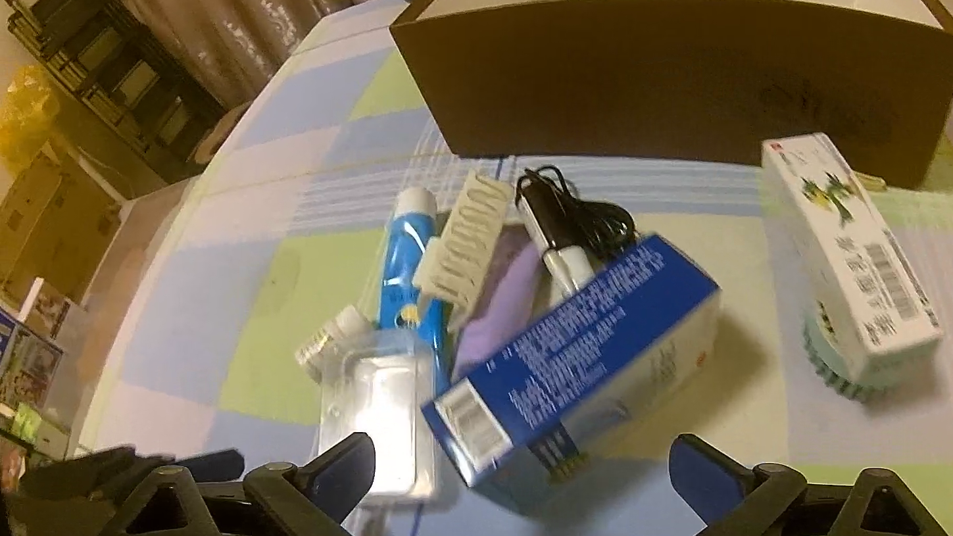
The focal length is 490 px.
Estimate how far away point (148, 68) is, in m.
1.522
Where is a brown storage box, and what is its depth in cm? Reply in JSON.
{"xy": [638, 31], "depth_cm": 21.9}
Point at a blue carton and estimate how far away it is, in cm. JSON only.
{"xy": [517, 423], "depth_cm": 16.8}
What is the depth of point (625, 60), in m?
0.238
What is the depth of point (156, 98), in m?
1.601
